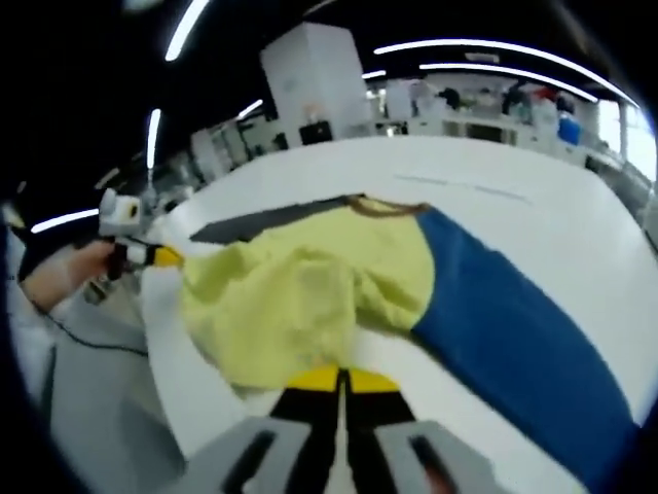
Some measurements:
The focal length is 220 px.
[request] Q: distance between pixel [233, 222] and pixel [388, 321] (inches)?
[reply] roughly 17.9 inches
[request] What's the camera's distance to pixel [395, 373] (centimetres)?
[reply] roughly 14.5 centimetres
